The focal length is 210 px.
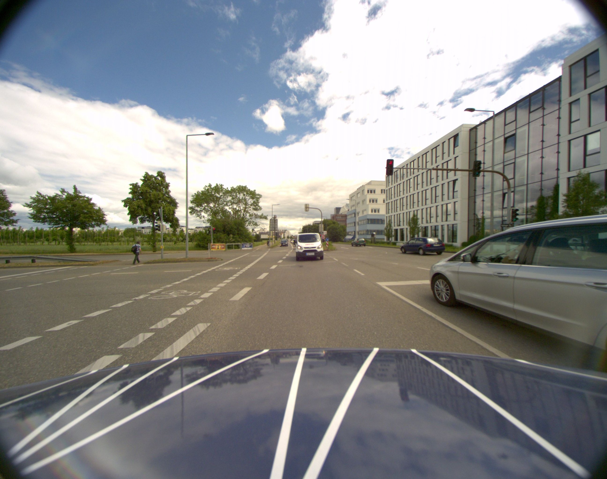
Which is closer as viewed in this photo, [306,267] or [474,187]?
[306,267]

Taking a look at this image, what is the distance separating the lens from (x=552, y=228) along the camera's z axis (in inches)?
876

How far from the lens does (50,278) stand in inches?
466

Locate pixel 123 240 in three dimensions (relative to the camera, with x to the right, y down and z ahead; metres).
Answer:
(-50.01, -0.51, 58.76)

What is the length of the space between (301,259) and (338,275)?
7540 mm

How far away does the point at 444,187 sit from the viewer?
119 feet

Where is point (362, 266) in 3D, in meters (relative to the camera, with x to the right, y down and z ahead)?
(3.21, 1.39, 11.86)

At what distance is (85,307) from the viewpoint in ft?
19.6

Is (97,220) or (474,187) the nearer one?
(97,220)

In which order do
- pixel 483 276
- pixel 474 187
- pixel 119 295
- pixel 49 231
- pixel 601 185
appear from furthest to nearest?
pixel 49 231 → pixel 474 187 → pixel 601 185 → pixel 119 295 → pixel 483 276

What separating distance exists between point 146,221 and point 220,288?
3026 cm

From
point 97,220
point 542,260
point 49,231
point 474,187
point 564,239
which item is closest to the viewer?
point 564,239

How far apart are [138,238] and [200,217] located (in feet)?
78.9

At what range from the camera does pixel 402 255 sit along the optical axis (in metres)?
17.4

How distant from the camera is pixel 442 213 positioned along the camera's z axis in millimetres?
36476

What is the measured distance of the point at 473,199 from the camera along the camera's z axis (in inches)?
1280

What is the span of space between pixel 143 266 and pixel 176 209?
1743cm

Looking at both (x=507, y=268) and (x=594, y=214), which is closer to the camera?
(x=507, y=268)

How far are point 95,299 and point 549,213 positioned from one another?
36.6 metres

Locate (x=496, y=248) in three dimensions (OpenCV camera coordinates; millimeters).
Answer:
(3163, 100, 3522)

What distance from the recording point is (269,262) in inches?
626

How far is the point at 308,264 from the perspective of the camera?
45.0 ft

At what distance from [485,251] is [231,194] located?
43691 millimetres
